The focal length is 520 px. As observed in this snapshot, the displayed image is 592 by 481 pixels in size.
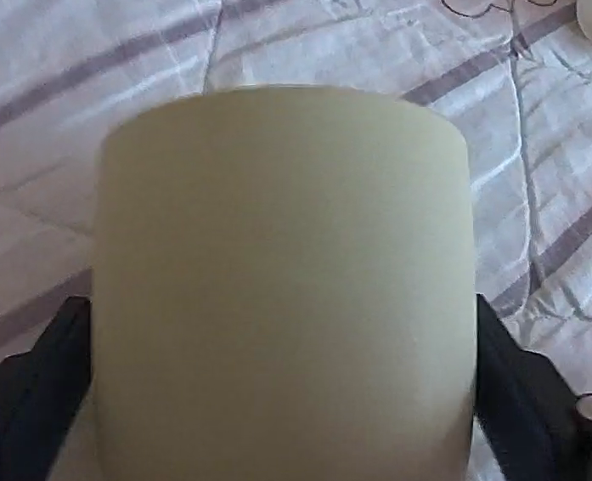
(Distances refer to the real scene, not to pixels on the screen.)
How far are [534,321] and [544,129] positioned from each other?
6.8cm

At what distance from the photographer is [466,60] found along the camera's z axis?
0.172 m

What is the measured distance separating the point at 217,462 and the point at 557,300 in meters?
0.120

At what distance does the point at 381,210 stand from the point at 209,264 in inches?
1.06

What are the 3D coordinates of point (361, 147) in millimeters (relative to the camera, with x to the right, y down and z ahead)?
(10, -14, 78)

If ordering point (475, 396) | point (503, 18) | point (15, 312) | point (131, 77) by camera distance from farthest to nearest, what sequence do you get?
point (503, 18)
point (131, 77)
point (15, 312)
point (475, 396)

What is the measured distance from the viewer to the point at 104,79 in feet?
0.488

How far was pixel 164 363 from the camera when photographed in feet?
0.254

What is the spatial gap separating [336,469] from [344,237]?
3.5 centimetres

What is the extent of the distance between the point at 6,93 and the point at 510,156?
165mm

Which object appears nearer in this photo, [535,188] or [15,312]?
[15,312]

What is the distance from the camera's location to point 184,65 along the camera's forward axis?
0.508 ft

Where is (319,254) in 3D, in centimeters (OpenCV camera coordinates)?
(0.3, 0.2, 7.6)

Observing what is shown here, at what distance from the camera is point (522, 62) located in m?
0.176

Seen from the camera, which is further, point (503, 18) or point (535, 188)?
point (503, 18)

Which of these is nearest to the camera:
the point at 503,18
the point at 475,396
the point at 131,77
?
the point at 475,396

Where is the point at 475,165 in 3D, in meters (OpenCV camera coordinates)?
(0.057, -0.023, 0.160)

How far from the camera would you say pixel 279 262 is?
75mm

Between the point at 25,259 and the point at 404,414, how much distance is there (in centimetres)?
10.7

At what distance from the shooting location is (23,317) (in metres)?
0.127

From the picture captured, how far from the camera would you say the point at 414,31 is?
0.172m

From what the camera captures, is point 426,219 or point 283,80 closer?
point 426,219

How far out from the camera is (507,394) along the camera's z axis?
0.287 ft
